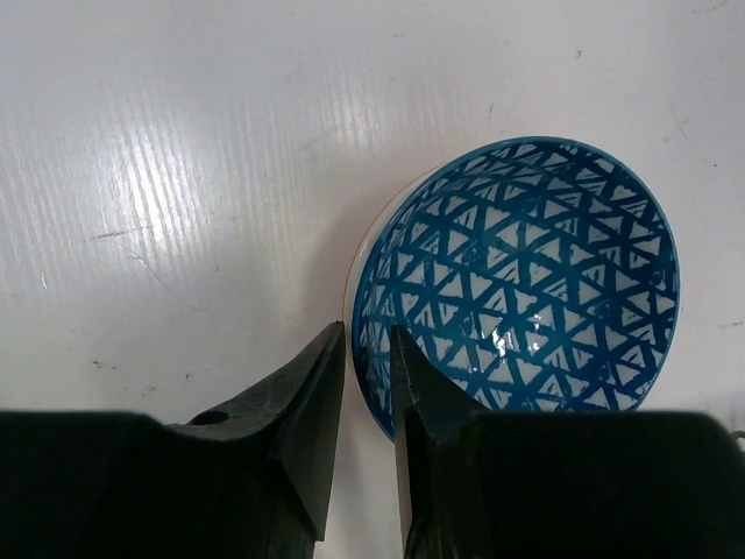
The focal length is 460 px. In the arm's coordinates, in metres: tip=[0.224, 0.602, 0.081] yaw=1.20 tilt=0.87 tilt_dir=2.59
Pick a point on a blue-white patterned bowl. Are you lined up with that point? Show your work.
Blue-white patterned bowl: at (518, 281)
Where the gripper would land if lowered vertically: (362, 331)
Error right in the image ~ 0.078 m
Error up in the image ~ 0.015 m
Image right, in the arm's axes = (cos(yaw), sin(yaw)) = (cos(1.20), sin(1.20)) = (0.362, 0.932)
Image up, in the arm's axes = (-sin(yaw), cos(yaw)) = (-0.932, 0.362)
Move = error right * image right + error up * image up = 0.078 * (0.362, 0.932) + 0.015 * (-0.932, 0.362) = (0.014, 0.078) m
Goal = tip + move = (0.224, 0.602) + (0.014, 0.078) = (0.238, 0.680) m
Length of the move = sqrt(0.014**2 + 0.078**2) = 0.079 m
Lined up (within 0.02 m)? 0.079 >= 0.02, so no
